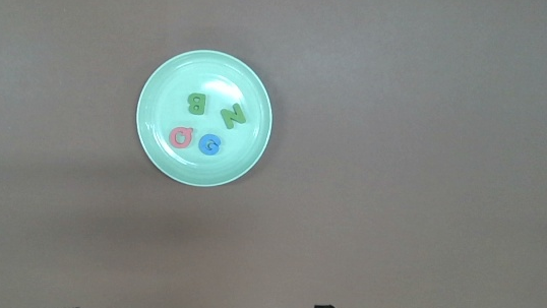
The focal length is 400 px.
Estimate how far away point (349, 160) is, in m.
0.601
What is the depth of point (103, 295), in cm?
65.2
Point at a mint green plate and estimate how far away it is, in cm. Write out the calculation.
Location: (204, 107)
Opposite edges: (156, 70), (251, 165)
Size in the image = √((251 − 156)² + (165 − 70)²) = 134 px
Real size ≈ 19.7 cm
Distance = focal length × real size / size in the image = 400 × 19.7 / 134 = 58.8 cm
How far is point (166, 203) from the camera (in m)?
0.623
